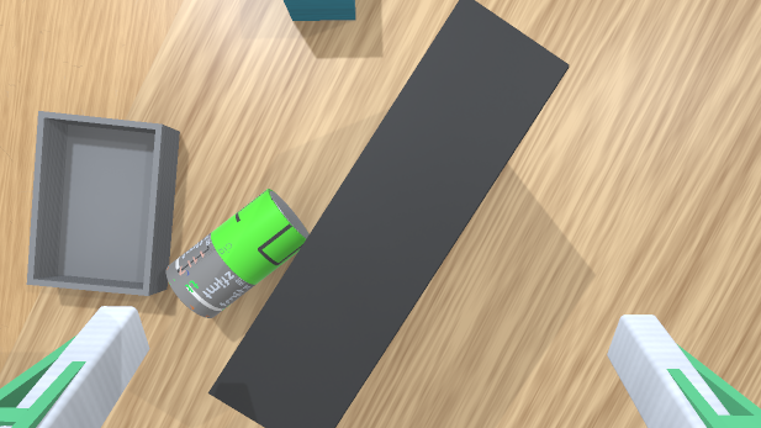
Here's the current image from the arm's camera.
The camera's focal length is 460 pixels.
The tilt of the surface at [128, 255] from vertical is 90 degrees.
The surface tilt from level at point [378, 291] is 0 degrees.
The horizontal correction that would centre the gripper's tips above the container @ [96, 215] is 0.139 m.
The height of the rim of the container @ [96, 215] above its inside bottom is 0.017 m.
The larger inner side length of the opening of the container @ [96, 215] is 0.077 m.
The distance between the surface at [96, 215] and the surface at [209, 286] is 0.080 m.
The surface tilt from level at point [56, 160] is 90 degrees.
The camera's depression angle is 90 degrees.
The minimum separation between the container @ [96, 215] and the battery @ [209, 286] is 0.008 m.
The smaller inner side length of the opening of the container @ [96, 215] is 0.051 m.
